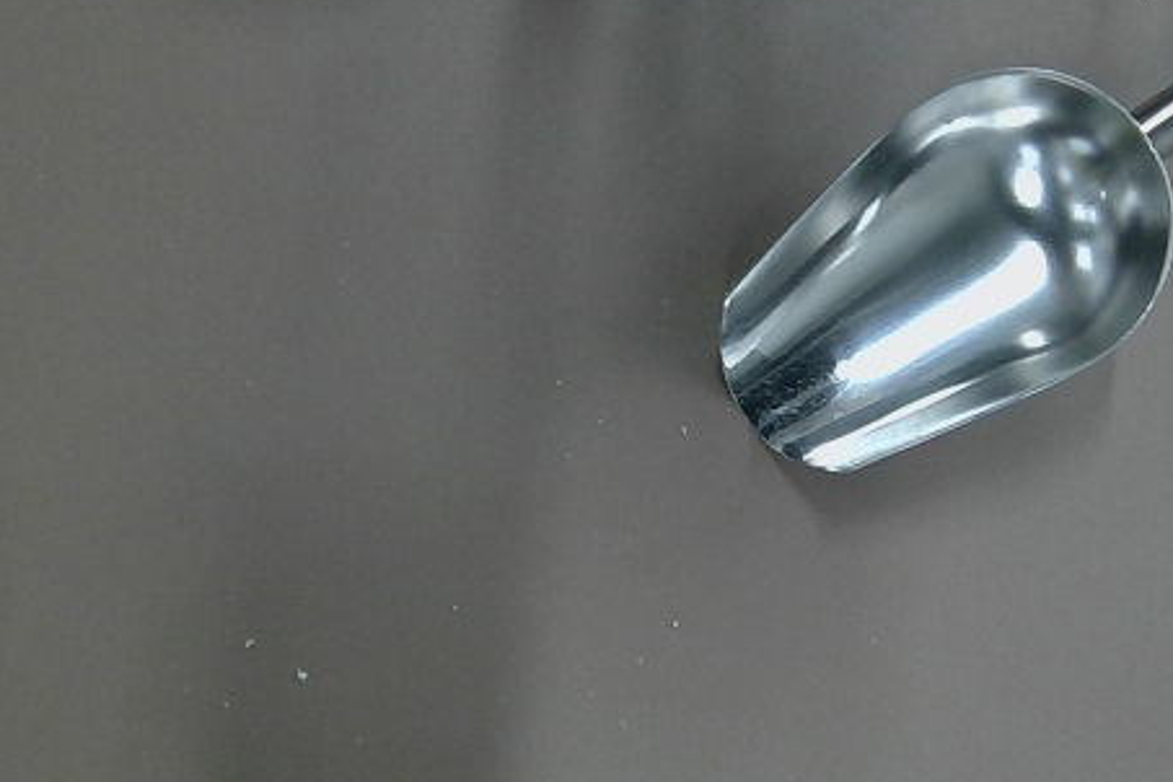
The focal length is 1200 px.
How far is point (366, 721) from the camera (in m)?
0.38
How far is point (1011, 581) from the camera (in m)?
0.40
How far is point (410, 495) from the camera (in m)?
0.39
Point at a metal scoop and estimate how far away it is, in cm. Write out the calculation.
Pixel: (993, 242)
Opposite edges: (1008, 71), (1135, 325)
Apparent size = √((1135 - 1008)² + (325 - 71)²) = 284 px
Physical size ≈ 8.8 cm
Depth = focal length × physical size / apparent size = 1200 × 8.8 / 284 = 37.2 cm
